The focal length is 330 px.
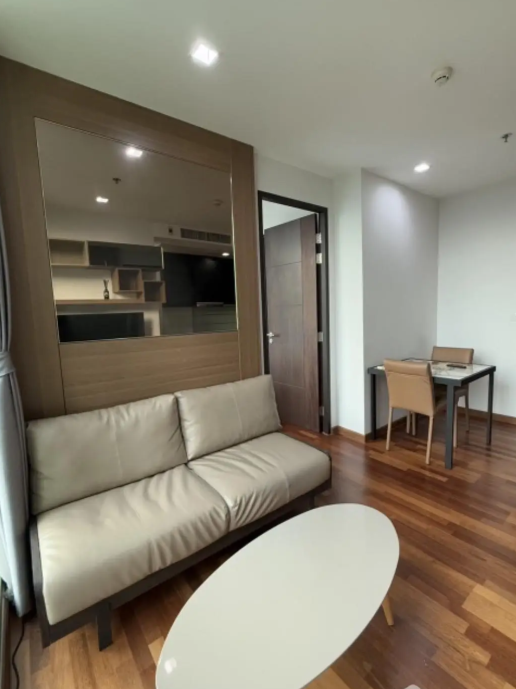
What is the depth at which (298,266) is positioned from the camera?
3.40m

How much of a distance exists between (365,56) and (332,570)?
2.34 m

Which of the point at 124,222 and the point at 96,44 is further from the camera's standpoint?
the point at 124,222

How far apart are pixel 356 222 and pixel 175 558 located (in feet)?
9.56

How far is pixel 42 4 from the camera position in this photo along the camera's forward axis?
4.53ft

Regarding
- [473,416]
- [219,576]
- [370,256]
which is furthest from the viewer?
[473,416]

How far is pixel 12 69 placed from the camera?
168cm

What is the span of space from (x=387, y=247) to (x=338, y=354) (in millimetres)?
1195

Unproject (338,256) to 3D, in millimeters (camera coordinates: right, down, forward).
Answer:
(811, -879, 3247)

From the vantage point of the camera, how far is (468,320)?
376 centimetres

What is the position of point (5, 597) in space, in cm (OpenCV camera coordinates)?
(-110, 111, 148)

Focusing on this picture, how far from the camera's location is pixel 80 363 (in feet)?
6.38

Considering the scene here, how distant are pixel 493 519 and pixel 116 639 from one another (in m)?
2.16

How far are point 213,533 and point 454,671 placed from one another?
107cm

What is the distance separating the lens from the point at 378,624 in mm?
1368

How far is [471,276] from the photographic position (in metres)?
3.70

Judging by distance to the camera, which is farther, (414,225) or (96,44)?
(414,225)

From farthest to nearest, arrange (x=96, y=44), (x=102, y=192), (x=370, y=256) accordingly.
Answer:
1. (x=370, y=256)
2. (x=102, y=192)
3. (x=96, y=44)

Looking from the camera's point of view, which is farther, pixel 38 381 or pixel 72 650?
pixel 38 381

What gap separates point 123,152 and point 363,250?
2082 mm

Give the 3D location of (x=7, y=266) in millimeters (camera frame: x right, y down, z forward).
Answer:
(-1189, -373, 1625)

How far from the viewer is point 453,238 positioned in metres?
3.82

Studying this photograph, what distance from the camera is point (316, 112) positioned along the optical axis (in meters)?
2.11
